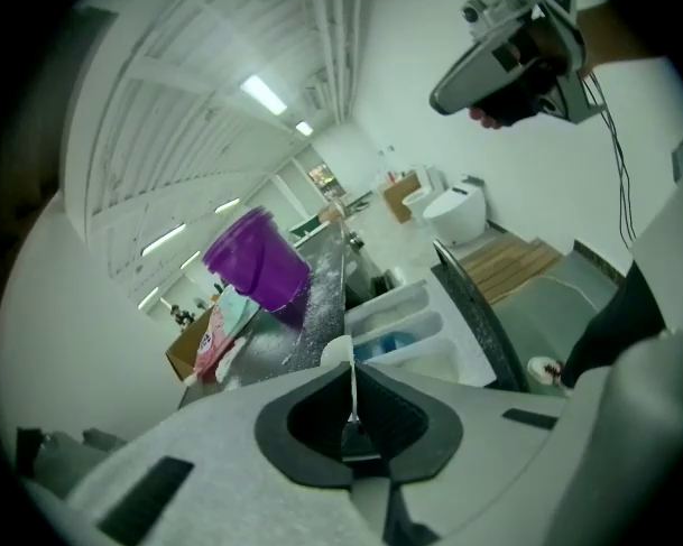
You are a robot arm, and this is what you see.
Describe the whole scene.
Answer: A gripper with dark jaws is in front of a dark countertop that has a purple bucket and a pink and pale green package on it, with white powder scattered around. A white tray with compartments sits beside the counter, and white toilets stand near the wall farther back. Someone on the right is holding up a grey device, under a white ceiling with bright lights.
How do the point at [421, 324] and the point at [339, 351] compare, which is closer to the camera? Reply in plain English.
Answer: Pretty sure it's the point at [339, 351].
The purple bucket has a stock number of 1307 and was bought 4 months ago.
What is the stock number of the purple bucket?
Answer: 1307
With the spot at [215, 247] as zero, what's the depth of the spot at [311, 216], in inches? Reply in plain English.
Answer: 208.5 inches more distance.
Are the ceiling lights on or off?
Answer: They are on
What's the depth to the spot at [264, 354], in inches? Reply in plain English.
Answer: I'd estimate 9.1 inches.
Find which of the spot at [412, 159] and the spot at [270, 150] lies farther from the camera. Reply in plain English.
Answer: The spot at [270, 150] is deeper.
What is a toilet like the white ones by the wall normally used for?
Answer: It is used for disposing of human waste by flushing it away with water.
